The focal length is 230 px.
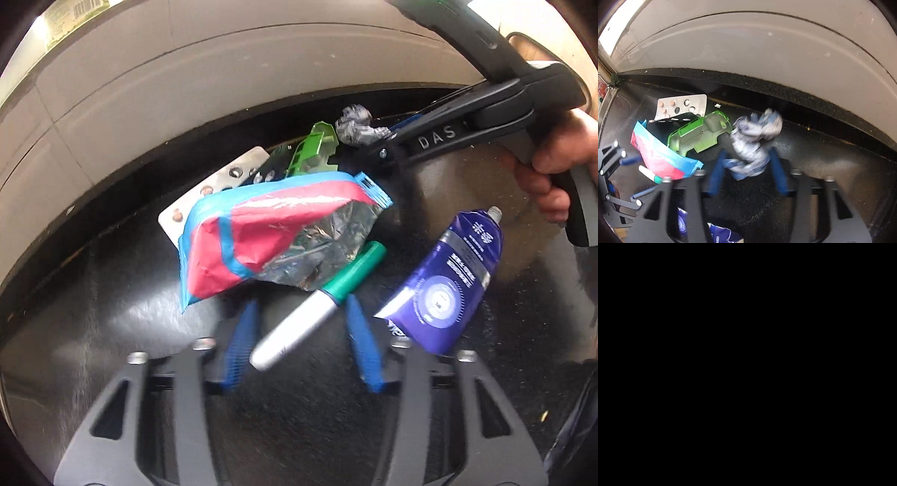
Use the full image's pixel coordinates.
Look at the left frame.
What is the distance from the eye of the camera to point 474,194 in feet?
0.595

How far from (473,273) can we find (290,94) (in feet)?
0.727

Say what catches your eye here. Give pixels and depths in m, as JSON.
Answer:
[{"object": "dark countertop", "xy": [112, 318], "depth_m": 0.127}, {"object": "green plastic shell", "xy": [314, 153], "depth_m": 0.153}, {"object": "crumpled silver-blue wrapper", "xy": [355, 125], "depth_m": 0.178}, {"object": "pale tiled wall", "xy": [224, 75], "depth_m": 0.146}, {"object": "pill blister sheet", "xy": [220, 183], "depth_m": 0.186}, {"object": "purple tube", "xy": [444, 283], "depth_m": 0.119}]

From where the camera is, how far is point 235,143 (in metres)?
0.192

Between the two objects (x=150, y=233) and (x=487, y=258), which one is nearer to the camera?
(x=487, y=258)

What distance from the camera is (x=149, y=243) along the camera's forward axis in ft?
0.526

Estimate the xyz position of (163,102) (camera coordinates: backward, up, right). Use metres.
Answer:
(-0.136, 0.115, -0.111)

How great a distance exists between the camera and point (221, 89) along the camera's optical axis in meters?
0.156

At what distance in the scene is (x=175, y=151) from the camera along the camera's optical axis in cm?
16.5

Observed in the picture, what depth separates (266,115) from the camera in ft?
0.607

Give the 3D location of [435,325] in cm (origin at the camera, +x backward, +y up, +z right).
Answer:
(-10.8, -4.7, 7.8)

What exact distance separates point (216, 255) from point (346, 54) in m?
0.231

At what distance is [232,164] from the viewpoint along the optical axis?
0.637 ft

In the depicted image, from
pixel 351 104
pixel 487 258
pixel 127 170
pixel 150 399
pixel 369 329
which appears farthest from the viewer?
pixel 351 104

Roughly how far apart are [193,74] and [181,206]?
11.3 cm

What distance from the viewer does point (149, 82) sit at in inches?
4.53

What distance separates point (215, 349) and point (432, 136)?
0.464ft

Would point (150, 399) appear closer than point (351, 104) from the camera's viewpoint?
Yes
